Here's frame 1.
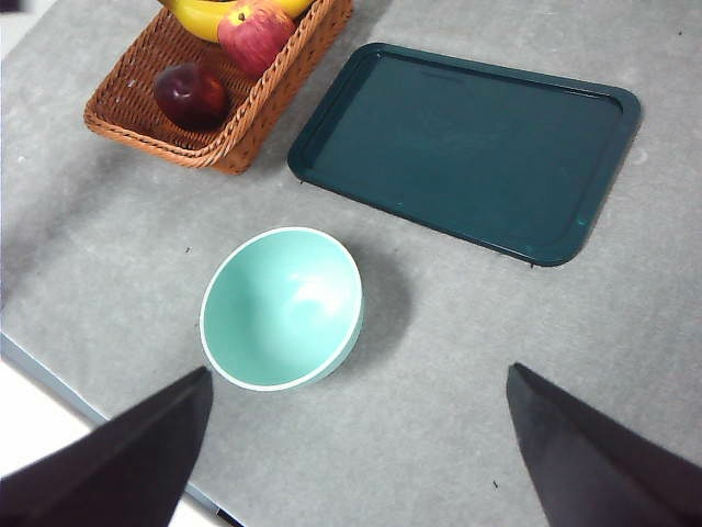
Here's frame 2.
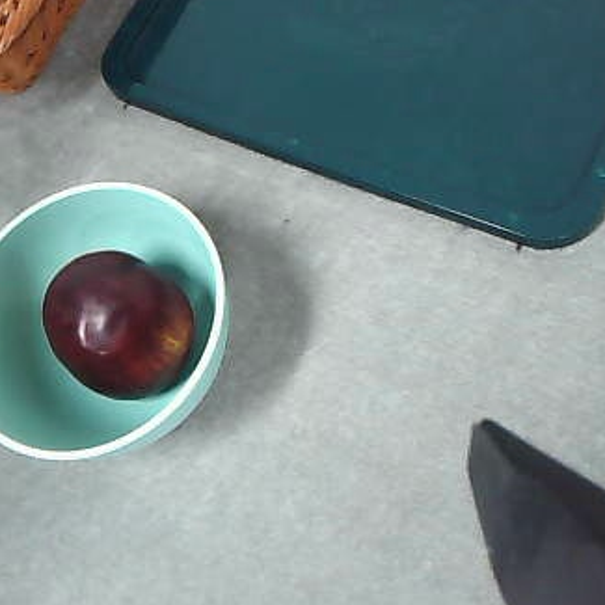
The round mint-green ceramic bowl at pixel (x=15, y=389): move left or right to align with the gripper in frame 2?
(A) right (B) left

(A) right

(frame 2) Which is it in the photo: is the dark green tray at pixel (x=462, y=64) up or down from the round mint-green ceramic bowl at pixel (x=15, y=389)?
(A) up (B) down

(A) up

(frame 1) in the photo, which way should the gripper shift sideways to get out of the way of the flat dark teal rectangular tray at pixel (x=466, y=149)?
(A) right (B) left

(B) left

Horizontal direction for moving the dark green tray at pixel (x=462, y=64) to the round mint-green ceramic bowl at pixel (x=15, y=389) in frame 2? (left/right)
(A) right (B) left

(B) left

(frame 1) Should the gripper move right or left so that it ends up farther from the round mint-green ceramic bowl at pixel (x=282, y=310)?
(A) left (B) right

(B) right

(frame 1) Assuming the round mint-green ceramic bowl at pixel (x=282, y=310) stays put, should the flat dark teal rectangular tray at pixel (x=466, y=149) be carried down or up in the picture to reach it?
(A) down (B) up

(A) down

